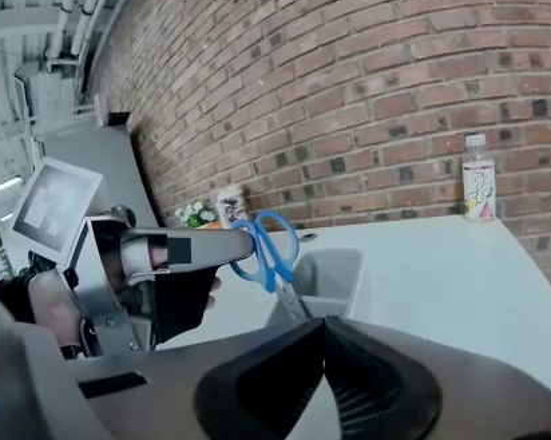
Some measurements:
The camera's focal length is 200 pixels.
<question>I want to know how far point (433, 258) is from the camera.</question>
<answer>10.4 inches</answer>
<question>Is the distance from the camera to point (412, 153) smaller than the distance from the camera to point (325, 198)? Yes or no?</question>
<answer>Yes</answer>
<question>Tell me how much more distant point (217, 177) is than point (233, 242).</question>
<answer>25.6 inches</answer>
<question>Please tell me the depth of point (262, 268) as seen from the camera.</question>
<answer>7.7 inches</answer>
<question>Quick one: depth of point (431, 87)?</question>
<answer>12.2 inches</answer>
